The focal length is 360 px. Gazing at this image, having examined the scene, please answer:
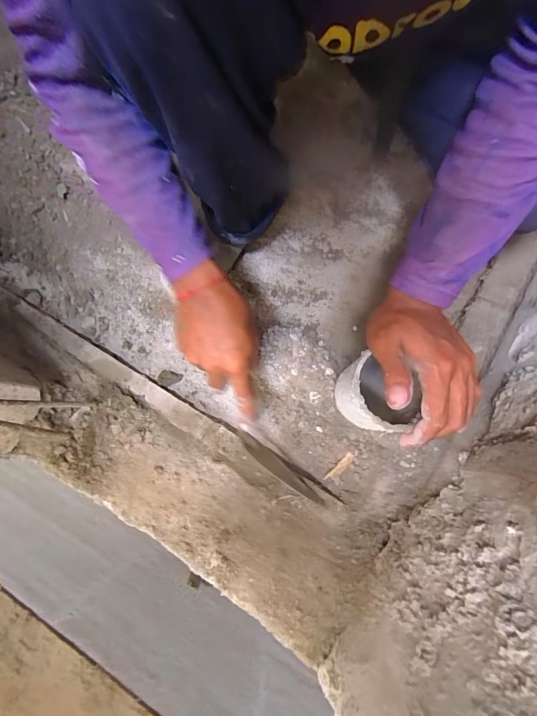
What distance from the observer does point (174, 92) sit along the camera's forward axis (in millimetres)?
241

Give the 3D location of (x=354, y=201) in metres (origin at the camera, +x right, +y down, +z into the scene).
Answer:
(0.143, -0.261, 0.599)

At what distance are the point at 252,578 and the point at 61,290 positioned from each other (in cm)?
52.1

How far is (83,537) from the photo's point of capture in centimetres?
204.2

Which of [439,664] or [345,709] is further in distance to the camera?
[345,709]

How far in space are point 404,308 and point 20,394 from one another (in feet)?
1.45

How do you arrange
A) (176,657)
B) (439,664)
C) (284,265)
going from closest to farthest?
(439,664)
(284,265)
(176,657)

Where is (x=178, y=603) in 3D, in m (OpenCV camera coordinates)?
(-0.504, 1.372, 2.001)

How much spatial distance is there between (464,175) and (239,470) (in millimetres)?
412

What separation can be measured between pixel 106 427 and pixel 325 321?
361mm

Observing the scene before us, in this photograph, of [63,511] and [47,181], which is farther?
[63,511]

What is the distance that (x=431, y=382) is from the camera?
307 mm

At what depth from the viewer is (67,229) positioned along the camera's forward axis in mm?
606

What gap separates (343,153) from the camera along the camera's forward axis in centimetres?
62.1

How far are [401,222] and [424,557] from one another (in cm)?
48.1

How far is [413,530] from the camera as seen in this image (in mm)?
373

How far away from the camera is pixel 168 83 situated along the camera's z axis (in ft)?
0.77

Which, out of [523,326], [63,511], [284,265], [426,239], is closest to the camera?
[426,239]

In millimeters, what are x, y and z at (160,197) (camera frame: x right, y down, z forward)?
(-105, -155, 347)

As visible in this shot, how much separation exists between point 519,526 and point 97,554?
2317mm

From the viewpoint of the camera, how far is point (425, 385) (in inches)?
12.22

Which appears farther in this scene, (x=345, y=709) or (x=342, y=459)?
(x=342, y=459)

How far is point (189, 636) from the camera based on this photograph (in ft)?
6.16
